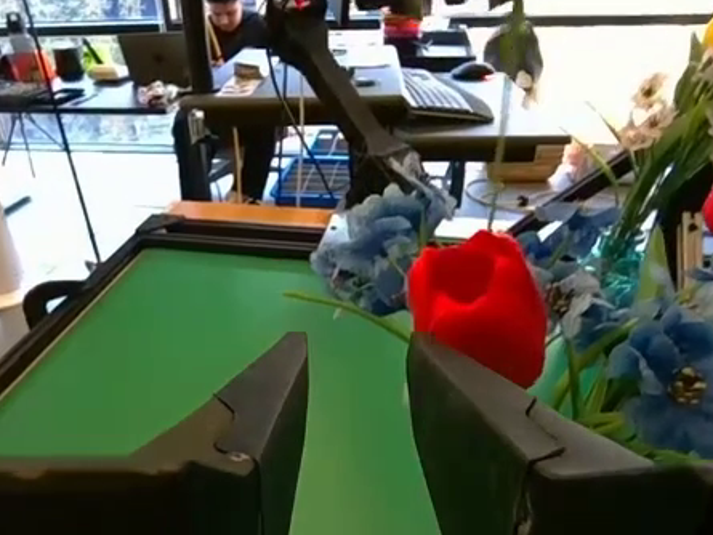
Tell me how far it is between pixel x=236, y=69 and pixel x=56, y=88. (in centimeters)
around 166.6 centimeters

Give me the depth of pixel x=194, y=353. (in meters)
around 0.589 meters

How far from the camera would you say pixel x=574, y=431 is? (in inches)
around 2.6 inches

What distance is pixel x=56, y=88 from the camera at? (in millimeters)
around 2369 millimeters

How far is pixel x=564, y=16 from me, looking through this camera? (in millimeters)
around 3237 millimeters

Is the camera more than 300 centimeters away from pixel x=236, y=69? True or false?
false

